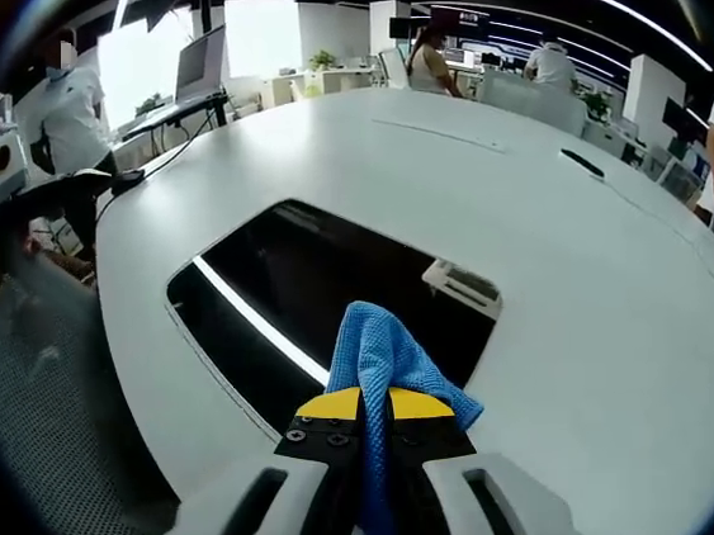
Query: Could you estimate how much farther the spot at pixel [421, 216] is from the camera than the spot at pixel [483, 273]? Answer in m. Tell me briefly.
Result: 0.054 metres, approximately.
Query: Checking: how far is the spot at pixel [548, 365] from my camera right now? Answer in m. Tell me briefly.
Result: About 0.126 metres from the camera.
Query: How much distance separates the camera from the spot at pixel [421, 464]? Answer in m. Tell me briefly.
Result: I'd estimate 0.058 metres.
